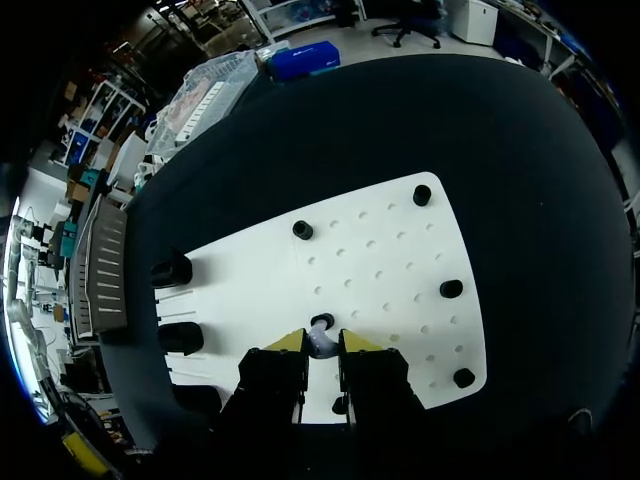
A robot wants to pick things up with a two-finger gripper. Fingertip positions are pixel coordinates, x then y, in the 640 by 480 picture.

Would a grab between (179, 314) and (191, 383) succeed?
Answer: No

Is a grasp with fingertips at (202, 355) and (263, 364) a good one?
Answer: No

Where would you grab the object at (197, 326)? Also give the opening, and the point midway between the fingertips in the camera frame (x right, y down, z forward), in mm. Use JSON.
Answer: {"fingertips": [[183, 309], [192, 361]], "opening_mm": 49, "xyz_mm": [-125, 78, 152]}

